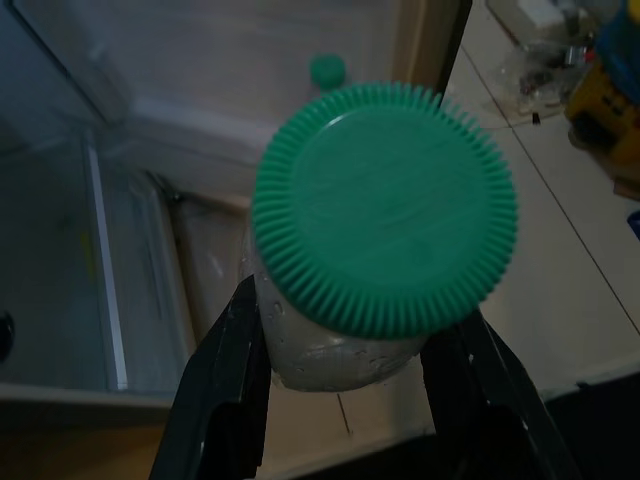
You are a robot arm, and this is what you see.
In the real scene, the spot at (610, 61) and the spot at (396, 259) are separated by one hundred centimetres, point to point.
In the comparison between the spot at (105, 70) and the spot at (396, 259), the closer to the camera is the spot at (396, 259).
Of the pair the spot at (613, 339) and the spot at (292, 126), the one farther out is the spot at (613, 339).
